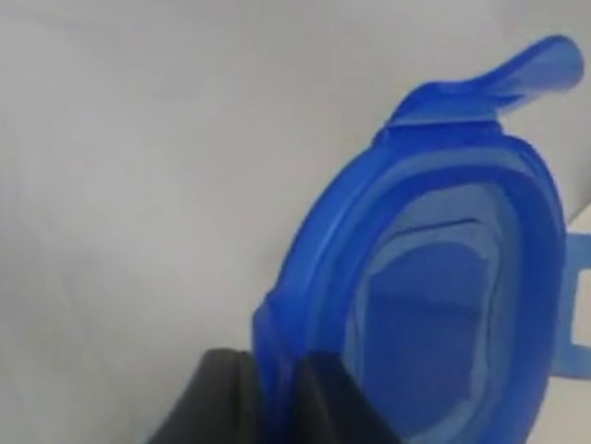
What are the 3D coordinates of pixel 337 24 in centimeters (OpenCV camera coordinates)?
(2.0, -9.7, 41.1)

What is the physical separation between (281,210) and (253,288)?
0.142 feet

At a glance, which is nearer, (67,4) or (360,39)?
(67,4)

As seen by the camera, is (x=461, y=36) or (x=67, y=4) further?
(x=461, y=36)

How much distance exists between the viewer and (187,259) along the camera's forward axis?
413 millimetres

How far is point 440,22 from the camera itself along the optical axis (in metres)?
0.433

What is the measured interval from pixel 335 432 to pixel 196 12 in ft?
1.035

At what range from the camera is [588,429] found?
1.295ft

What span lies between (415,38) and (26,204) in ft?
0.686

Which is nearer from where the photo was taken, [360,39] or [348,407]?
[348,407]

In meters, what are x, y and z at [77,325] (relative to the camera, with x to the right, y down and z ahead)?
(-0.105, 0.050, 0.399)

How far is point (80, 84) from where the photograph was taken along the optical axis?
0.369 metres

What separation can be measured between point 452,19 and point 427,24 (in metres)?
0.015

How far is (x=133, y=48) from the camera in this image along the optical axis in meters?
0.375

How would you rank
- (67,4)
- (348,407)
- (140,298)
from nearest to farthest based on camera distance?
(348,407) → (67,4) → (140,298)

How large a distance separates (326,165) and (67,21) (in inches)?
5.75

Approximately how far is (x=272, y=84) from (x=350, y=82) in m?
0.043

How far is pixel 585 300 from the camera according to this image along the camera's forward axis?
43.5 cm

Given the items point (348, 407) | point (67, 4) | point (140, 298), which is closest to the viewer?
point (348, 407)

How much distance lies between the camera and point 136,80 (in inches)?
14.93

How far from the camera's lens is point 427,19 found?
1.410 feet

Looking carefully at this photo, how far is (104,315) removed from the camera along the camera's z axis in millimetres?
403

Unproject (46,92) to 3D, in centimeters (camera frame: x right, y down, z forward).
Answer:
(-10.8, -5.6, 36.4)
